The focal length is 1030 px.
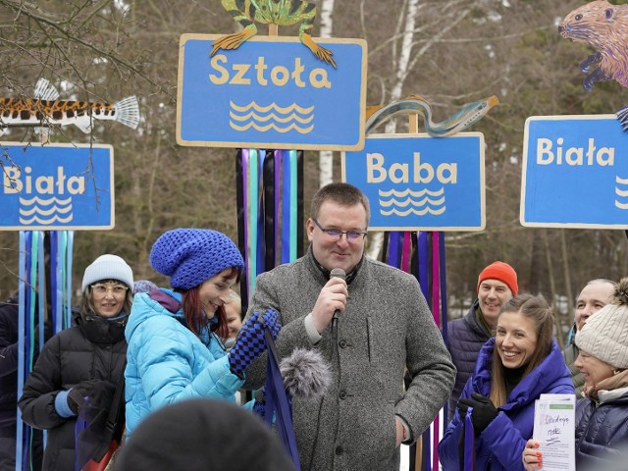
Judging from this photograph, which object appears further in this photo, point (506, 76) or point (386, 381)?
point (506, 76)

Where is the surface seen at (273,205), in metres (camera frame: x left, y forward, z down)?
(0.19, 4.93, -0.14)

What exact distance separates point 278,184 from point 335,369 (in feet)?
5.43

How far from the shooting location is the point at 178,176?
1613 cm

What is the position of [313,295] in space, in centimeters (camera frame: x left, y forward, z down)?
(0, 355, 21)

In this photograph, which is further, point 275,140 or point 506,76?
point 506,76

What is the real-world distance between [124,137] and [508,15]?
23.8 feet

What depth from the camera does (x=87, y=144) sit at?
6.85 meters

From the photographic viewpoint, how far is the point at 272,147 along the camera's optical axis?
4820 millimetres

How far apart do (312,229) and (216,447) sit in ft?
7.86

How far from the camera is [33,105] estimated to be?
20.0ft

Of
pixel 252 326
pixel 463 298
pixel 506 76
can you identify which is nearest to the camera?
pixel 252 326

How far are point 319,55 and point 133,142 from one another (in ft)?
38.2

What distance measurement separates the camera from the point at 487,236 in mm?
17878

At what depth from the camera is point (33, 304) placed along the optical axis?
6564 millimetres

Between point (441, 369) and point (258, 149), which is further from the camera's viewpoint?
point (258, 149)

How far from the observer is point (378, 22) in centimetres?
1772

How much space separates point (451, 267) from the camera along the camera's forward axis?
65.5ft

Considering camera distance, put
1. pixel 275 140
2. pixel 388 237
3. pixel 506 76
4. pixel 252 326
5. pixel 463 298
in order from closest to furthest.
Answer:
pixel 252 326, pixel 275 140, pixel 388 237, pixel 506 76, pixel 463 298

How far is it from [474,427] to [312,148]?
5.31ft

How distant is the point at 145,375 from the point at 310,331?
0.54 m

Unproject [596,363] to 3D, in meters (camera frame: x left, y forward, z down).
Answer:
(-1.02, 3.67, 0.46)

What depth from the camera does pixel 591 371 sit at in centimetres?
369
